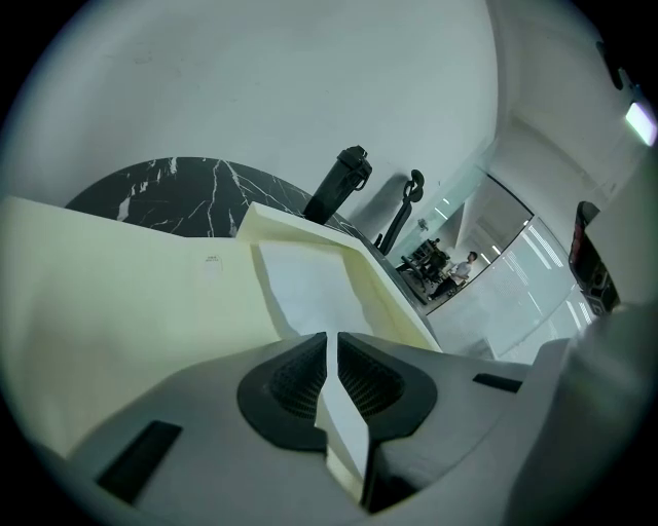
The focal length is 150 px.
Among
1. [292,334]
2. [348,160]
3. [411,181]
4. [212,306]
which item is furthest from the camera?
[411,181]

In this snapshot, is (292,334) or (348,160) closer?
(292,334)

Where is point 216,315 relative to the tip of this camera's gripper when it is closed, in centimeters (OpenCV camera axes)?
(-11.0, -0.5, 0.8)

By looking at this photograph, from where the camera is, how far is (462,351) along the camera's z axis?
5.783 ft

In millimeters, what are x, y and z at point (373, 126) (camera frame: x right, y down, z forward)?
(211, -655, 592)

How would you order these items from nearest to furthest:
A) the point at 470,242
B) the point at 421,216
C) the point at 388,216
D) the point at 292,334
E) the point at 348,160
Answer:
the point at 292,334 → the point at 348,160 → the point at 388,216 → the point at 421,216 → the point at 470,242

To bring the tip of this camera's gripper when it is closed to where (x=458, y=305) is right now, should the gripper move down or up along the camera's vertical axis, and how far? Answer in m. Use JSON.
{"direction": "down", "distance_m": 0.581}

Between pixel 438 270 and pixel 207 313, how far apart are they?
14.806 ft

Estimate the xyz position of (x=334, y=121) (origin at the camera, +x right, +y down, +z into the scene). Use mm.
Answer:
(20, -585, 513)

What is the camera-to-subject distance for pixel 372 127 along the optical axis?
0.595 meters

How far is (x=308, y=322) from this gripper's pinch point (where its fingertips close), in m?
0.081

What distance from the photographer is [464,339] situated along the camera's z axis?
1.763 meters

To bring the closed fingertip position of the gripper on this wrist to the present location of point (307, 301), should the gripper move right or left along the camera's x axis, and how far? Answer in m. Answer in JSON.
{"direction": "left", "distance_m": 0.036}

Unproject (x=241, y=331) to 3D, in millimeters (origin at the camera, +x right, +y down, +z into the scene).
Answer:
(-81, 63, 125)

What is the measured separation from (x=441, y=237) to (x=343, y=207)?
4.007 m

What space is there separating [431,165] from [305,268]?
136.1 centimetres

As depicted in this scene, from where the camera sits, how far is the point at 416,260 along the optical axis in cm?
388.9

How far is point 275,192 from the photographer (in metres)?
0.376

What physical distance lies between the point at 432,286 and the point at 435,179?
3410mm

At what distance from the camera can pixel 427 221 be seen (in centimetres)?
158.1

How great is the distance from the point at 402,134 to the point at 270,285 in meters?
1.015

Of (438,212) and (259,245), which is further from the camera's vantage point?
(438,212)

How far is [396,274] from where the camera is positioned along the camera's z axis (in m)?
0.554

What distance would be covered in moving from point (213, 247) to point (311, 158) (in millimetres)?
629

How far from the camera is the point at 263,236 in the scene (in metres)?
0.191

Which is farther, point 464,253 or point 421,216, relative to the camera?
point 464,253

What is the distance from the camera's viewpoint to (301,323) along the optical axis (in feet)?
0.575
